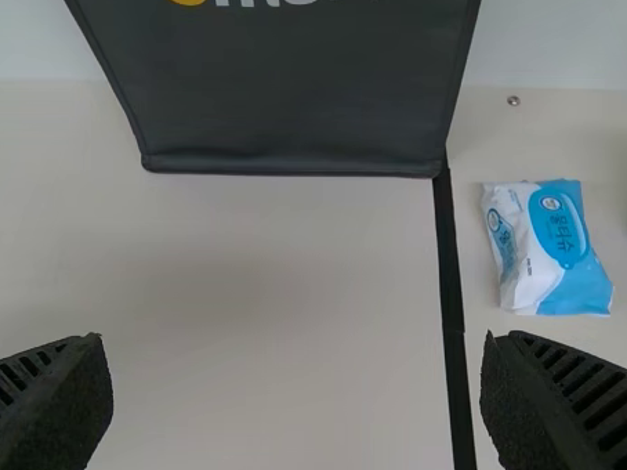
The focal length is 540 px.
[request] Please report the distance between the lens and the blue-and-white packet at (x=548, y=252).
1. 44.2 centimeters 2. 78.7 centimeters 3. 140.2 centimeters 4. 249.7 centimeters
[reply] 1
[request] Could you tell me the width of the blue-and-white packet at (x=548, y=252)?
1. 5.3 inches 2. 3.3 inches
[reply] 2
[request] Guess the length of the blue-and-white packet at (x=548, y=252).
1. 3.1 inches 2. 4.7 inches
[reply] 2
